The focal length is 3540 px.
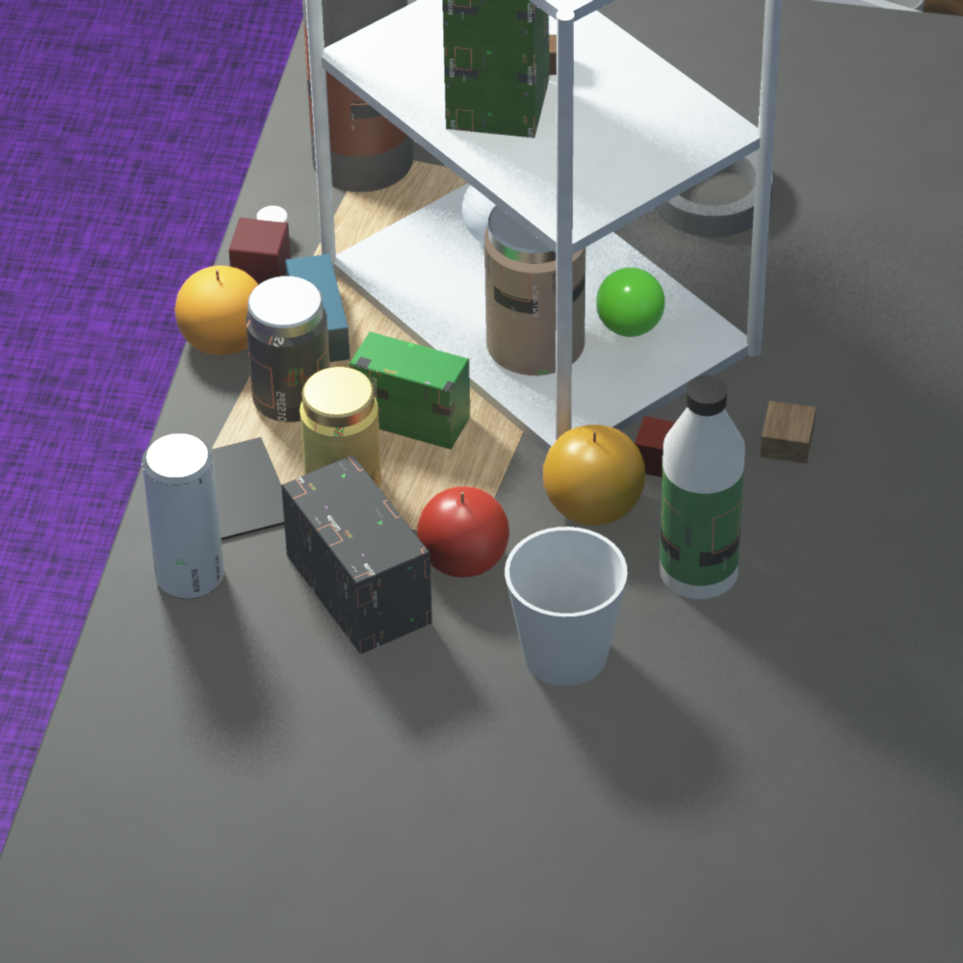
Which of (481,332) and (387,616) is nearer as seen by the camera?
(387,616)

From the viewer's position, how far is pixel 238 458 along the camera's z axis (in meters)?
2.823

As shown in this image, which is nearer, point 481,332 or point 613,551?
point 613,551

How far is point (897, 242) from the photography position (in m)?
2.998

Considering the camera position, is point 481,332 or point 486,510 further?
point 481,332

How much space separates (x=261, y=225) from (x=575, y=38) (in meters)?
0.324

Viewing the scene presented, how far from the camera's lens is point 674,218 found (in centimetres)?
300.6

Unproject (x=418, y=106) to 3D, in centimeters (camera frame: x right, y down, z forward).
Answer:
(-4.9, -29.3, 276.9)

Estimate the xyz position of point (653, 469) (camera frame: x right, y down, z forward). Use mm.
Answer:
(136, -10, 2803)

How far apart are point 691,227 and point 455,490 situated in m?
0.416

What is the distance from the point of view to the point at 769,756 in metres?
2.606

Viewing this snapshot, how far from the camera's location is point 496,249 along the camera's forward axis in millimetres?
2793

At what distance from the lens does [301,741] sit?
262.2 cm

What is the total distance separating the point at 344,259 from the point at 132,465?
0.943 m

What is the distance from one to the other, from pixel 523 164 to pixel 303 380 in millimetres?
258

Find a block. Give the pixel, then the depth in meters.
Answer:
[260, 248], 2.940 meters

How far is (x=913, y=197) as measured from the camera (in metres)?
3.037

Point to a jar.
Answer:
(340, 421)

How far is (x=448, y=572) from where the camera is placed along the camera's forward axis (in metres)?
2.710
